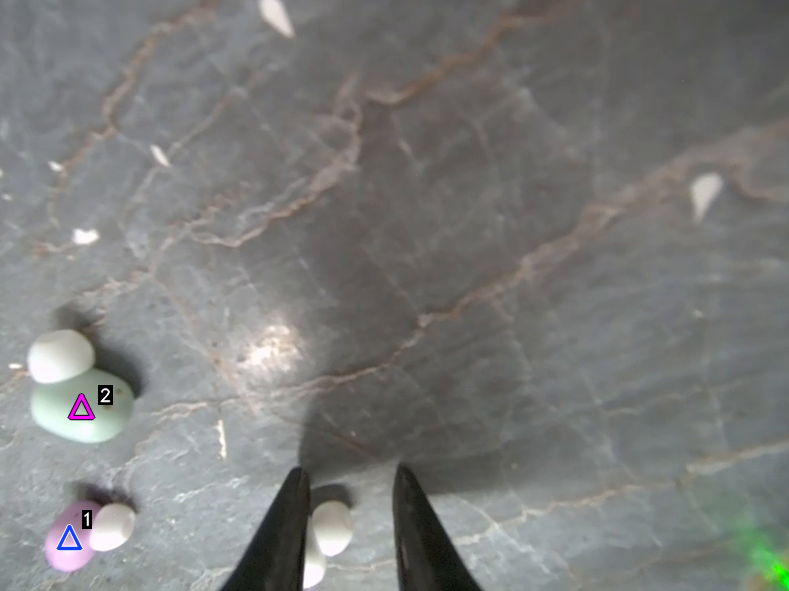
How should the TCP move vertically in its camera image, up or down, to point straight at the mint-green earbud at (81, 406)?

up

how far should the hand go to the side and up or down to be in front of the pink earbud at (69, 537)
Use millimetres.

left 87, down 21

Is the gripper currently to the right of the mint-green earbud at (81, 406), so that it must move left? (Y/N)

Y.

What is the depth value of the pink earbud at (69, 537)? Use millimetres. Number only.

103

